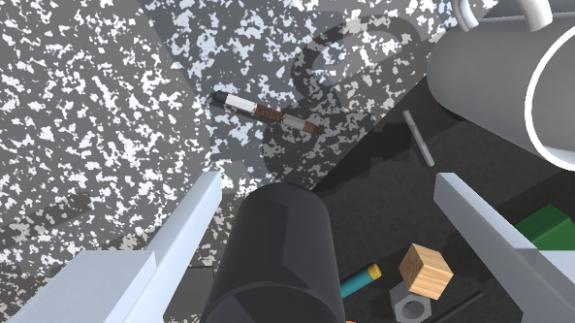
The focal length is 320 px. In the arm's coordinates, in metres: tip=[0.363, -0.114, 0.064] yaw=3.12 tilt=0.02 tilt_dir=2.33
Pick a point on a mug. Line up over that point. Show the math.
Mug: pixel (276, 255)
Spot straight below the gripper: (316, 123)
Gap right in the image ≈ -0.027 m
Gap up in the image ≈ -0.051 m
Image right, in the arm's axes = (cos(yaw), sin(yaw)) = (cos(3.12), sin(3.12)) = (-1.000, 0.022)
Image up, in the arm's axes = (-sin(yaw), cos(yaw)) = (-0.022, -1.000)
Move = gap right × image right + gap up × image up = -0.027 × (-1.000, 0.022) + (-0.051) × (-0.022, -1.000) = (0.028, 0.050) m
Goal = tip + move = (0.363, -0.114) + (0.028, 0.050) = (0.391, -0.064) m
Distance to move = √(0.028² + 0.050²) = 0.057 m
Already lined up (within 0.02 m)? 0.057 ≥ 0.02, so no
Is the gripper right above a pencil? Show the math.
Pencil: pixel (267, 113)
Spot straight below the gripper: (316, 123)
Gap right in the image ≈ -0.038 m
Gap up in the image ≈ 0.011 m
Image right, in the arm's axes = (cos(yaw), sin(yaw)) = (cos(3.12), sin(3.12)) = (-1.000, 0.022)
Image up, in the arm's axes = (-sin(yaw), cos(yaw)) = (-0.022, -1.000)
Move = gap right × image right + gap up × image up = -0.038 × (-1.000, 0.022) + 0.011 × (-0.022, -1.000) = (0.038, -0.012) m
Goal = tip + move = (0.363, -0.114) + (0.038, -0.012) = (0.401, -0.126) m
Distance to move = √(0.038² + (-0.012)²) = 0.040 m
Lined up (within 0.02 m)? 0.040 ≥ 0.02, so no
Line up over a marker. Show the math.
Marker: pixel (360, 280)
Spot straight below the gripper: (316, 123)
Gap right in the image ≈ 0.041 m
Gap up in the image ≈ -0.142 m
Image right, in the arm's axes = (cos(yaw), sin(yaw)) = (cos(3.12), sin(3.12)) = (-1.000, 0.022)
Image up, in the arm's axes = (-sin(yaw), cos(yaw)) = (-0.022, -1.000)
Move = gap right × image right + gap up × image up = 0.041 × (-1.000, 0.022) + (-0.142) × (-0.022, -1.000) = (-0.038, 0.143) m
Goal = tip + move = (0.363, -0.114) + (-0.038, 0.143) = (0.325, 0.029) m
Distance to move = √((-0.038)² + 0.143²) = 0.148 m
Already lined up (within 0.02 m)? 0.148 ≥ 0.02, so no
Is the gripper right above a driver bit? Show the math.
Driver bit: pixel (418, 137)
Spot straight below the gripper: (316, 123)
Gap right in the image ≈ 0.081 m
Gap up in the image ≈ -0.009 m
Image right, in the arm's axes = (cos(yaw), sin(yaw)) = (cos(3.12), sin(3.12)) = (-1.000, 0.022)
Image up, in the arm's axes = (-sin(yaw), cos(yaw)) = (-0.022, -1.000)
Move = gap right × image right + gap up × image up = 0.081 × (-1.000, 0.022) + (-0.009) × (-0.022, -1.000) = (-0.081, 0.011) m
Goal = tip + move = (0.363, -0.114) + (-0.081, 0.011) = (0.282, -0.103) m
Distance to move = √((-0.081)² + 0.011²) = 0.082 m
Lined up (within 0.02 m)? 0.082 ≥ 0.02, so no
